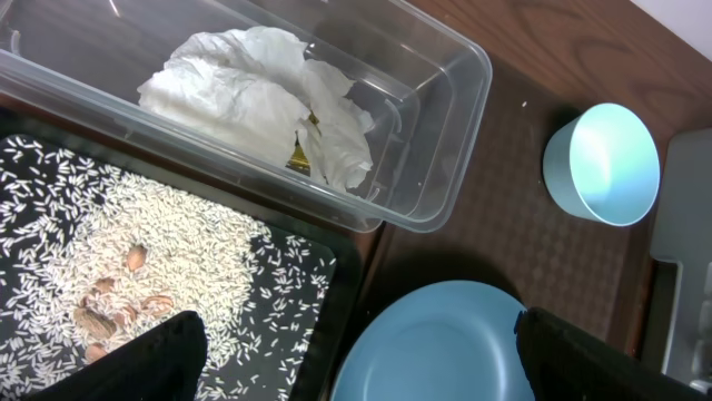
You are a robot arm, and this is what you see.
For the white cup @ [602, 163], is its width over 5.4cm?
Yes.
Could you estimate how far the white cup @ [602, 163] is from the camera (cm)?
39.1cm.
